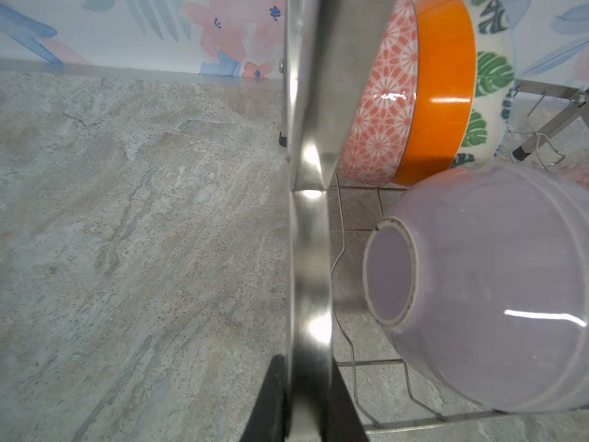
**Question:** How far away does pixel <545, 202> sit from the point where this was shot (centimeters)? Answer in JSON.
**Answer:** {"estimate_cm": 8.7}

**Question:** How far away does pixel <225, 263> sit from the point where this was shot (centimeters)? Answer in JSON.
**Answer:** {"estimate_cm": 21.9}

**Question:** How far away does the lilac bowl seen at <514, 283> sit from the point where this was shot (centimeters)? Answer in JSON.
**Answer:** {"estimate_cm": 7.9}

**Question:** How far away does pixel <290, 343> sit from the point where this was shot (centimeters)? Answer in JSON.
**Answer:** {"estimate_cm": 6.1}

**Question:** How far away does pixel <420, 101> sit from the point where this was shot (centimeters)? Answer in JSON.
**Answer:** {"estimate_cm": 12.8}

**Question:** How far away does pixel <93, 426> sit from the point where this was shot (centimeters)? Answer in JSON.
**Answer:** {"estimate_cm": 16.6}

